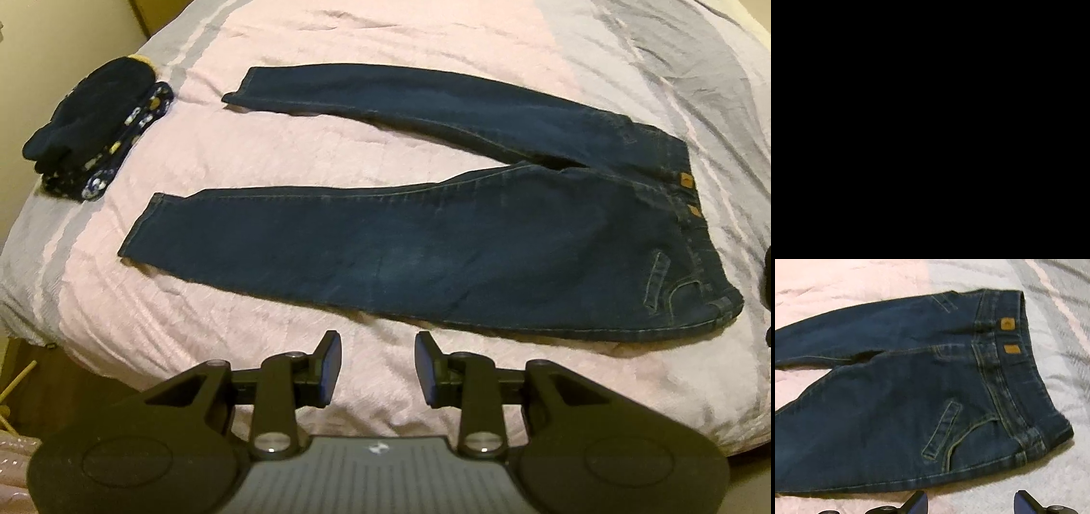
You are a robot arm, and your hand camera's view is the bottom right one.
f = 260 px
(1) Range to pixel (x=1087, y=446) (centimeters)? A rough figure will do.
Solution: Roughly 30 cm
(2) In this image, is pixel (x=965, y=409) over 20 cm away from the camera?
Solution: Yes
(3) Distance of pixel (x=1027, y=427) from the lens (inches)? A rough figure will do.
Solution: Roughly 13 in
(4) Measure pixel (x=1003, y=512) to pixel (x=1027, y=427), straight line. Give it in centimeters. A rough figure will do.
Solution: Roughly 12 cm
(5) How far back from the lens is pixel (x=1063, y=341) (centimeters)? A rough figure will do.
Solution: Roughly 42 cm
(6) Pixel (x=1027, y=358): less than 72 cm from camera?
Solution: Yes
